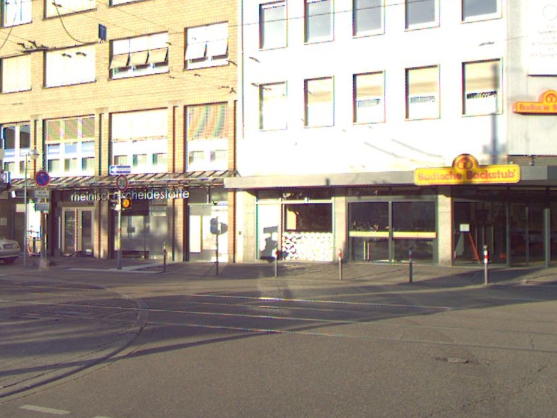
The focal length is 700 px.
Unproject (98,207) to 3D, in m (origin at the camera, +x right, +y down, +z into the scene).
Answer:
(-7.96, -0.03, 30.26)

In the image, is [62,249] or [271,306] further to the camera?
[62,249]

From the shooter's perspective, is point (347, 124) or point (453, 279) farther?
point (347, 124)

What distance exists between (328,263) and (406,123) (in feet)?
19.1

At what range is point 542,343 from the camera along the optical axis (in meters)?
9.05

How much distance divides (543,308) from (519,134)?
1325cm

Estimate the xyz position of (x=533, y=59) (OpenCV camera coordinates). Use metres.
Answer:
(7.95, -4.64, 24.76)

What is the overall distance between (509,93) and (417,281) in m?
9.37

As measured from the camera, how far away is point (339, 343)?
8453mm

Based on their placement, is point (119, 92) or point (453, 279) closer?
point (453, 279)

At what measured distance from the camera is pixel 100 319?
949 cm

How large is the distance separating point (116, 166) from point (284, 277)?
376 inches

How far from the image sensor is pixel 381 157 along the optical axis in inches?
1024

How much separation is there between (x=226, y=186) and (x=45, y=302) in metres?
17.2

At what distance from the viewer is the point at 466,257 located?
25477 millimetres

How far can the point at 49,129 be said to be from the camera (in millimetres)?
31417

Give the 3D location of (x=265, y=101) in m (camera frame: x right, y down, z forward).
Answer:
(-0.58, -4.10, 28.19)

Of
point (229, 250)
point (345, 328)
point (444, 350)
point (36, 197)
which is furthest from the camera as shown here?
point (229, 250)

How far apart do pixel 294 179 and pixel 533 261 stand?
8260 millimetres

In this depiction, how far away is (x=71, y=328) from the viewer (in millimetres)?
8650

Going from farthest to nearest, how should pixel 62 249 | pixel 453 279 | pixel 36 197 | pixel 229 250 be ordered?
pixel 62 249, pixel 229 250, pixel 36 197, pixel 453 279

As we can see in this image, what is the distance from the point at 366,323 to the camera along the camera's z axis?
1004 cm

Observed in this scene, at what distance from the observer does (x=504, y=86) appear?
81.0 feet
